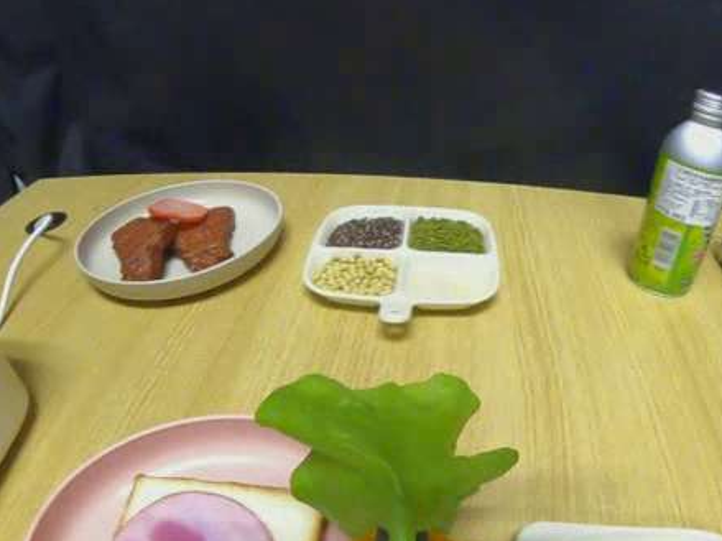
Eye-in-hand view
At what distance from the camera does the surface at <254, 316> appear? 16.1 inches
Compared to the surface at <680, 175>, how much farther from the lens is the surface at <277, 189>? 10.8 inches
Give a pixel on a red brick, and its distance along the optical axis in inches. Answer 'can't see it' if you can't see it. can't see it
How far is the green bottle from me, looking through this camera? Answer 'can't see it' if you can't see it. 14.4 inches
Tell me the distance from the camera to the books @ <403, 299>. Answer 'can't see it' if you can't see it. can't see it
